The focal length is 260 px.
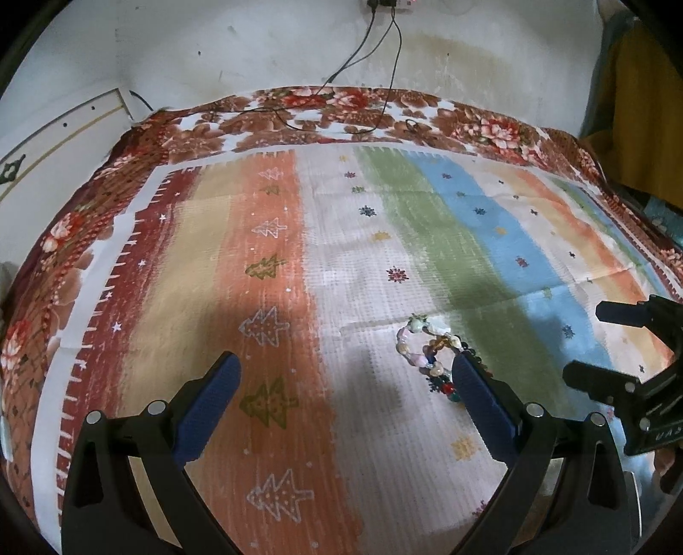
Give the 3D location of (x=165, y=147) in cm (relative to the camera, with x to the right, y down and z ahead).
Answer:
(-45.4, -33.8, 48.2)

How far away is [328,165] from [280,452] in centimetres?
42.5

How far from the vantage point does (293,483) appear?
0.425 feet

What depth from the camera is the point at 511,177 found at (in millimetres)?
512

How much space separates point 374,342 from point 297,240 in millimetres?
145

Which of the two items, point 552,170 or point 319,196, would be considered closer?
point 319,196

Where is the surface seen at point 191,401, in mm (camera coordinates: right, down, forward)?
(-50, 39, 68)

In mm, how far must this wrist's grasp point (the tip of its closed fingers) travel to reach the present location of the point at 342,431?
73

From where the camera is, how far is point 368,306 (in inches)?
9.26

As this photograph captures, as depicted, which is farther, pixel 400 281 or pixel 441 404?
pixel 400 281

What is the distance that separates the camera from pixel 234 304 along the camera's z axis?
22.5 cm

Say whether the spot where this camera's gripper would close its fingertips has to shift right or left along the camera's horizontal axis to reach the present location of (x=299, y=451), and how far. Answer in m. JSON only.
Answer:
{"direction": "left", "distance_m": 0.030}

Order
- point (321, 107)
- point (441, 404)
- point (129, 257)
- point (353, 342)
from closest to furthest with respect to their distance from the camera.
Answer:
point (441, 404) < point (353, 342) < point (129, 257) < point (321, 107)

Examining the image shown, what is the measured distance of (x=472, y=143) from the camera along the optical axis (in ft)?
2.13

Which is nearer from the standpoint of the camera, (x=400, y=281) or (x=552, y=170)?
(x=400, y=281)

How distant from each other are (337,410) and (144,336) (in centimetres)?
18.9

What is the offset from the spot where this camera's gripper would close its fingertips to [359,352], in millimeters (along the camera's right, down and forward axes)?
(11, 22, 73)

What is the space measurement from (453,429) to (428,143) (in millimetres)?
639

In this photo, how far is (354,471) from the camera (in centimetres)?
13.8

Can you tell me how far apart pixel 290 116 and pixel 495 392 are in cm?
74.1

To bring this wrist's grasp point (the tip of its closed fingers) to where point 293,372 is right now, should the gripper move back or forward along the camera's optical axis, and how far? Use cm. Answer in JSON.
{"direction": "forward", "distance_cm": 5.7}

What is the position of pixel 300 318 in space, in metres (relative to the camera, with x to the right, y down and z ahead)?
(-0.039, 0.031, 0.222)

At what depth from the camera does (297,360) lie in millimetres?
195

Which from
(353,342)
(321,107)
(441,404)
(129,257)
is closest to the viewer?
(441,404)

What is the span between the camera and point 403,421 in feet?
0.55

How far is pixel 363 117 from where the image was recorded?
2.100ft

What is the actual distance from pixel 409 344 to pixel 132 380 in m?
0.24
